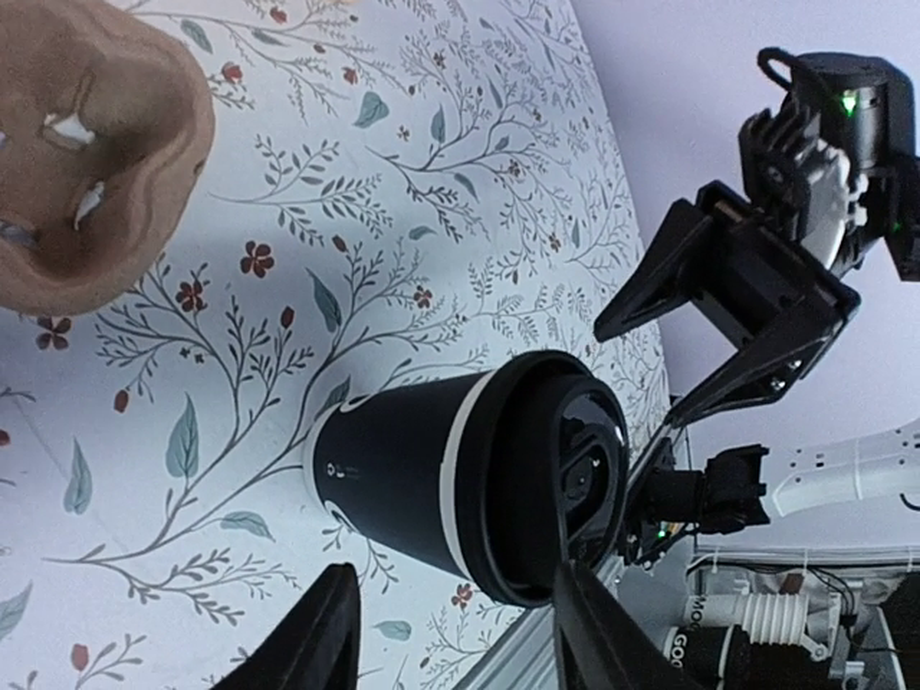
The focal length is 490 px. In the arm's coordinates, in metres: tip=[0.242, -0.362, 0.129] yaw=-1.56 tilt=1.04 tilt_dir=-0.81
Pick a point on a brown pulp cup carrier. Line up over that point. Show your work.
Brown pulp cup carrier: pixel (107, 104)
Where the gripper would land: (213, 505)
Gap right in the image ≈ -0.070 m
Gap up in the image ≈ 0.140 m
Image right, in the arm's axes = (cos(yaw), sin(yaw)) = (cos(-1.56), sin(-1.56)) = (0.011, -1.000)
Image up, in the arm's axes = (-sin(yaw), cos(yaw)) = (1.000, 0.011)
Move = gap right · image right + gap up · image up = -0.070 · (0.011, -1.000) + 0.140 · (1.000, 0.011) = (0.139, 0.072) m
New position = tip + move = (0.242, -0.362) + (0.139, 0.072) = (0.381, -0.290) m
Length of the move = √(0.139² + 0.072²) = 0.157 m
Lined up before moving (within 0.02 m)? 0.157 ≥ 0.02, so no
